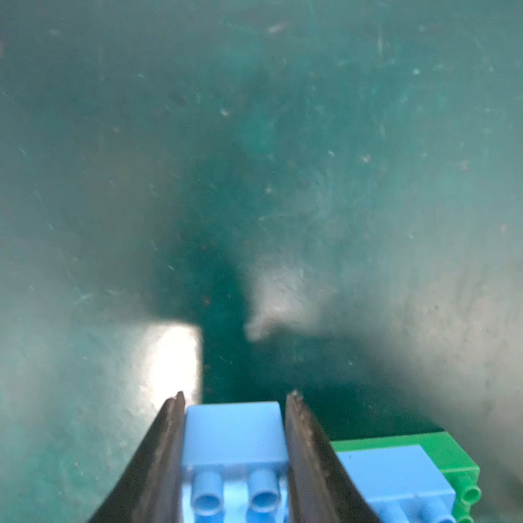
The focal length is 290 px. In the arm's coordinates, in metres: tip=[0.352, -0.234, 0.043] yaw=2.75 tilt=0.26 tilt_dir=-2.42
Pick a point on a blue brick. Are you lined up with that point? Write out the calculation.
Blue brick: at (234, 462)
Going straight down, the gripper lands at: (238, 420)
Error right in the picture ≈ -0.004 m
Error up in the picture ≈ 0.001 m
Picture right, in the arm's axes = (cos(yaw), sin(yaw)) = (cos(2.75), sin(2.75)) = (-0.924, 0.382)
Picture up, in the arm's axes = (-sin(yaw), cos(yaw)) = (-0.382, -0.924)
Move = error right × picture right + error up × picture up = -0.004 × (-0.924, 0.382) + 0.001 × (-0.382, -0.924) = (0.003, -0.002) m
Target = tip + move = (0.352, -0.234) + (0.003, -0.002) = (0.355, -0.236) m
Distance to move = √(0.003² + (-0.002)²) = 0.004 m
Lined up (within 0.02 m)? 0.004 < 0.02, so yes
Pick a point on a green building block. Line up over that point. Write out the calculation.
Green building block: at (455, 463)
Going straight down, the gripper lands at: (238, 420)
Error right in the picture ≈ 0.095 m
Error up in the picture ≈ -0.041 m
Picture right, in the arm's axes = (cos(yaw), sin(yaw)) = (cos(2.75), sin(2.75)) = (-0.924, 0.382)
Picture up, in the arm's axes = (-sin(yaw), cos(yaw)) = (-0.382, -0.924)
Move = error right × picture right + error up × picture up = 0.095 × (-0.924, 0.382) + (-0.041) × (-0.382, -0.924) = (-0.072, 0.074) m
Target = tip + move = (0.352, -0.234) + (-0.072, 0.074) = (0.280, -0.160) m
Distance to move = √((-0.072)² + 0.074²) = 0.103 m
Lined up before the move (within 0.02 m)? 0.103 ≥ 0.02, so no
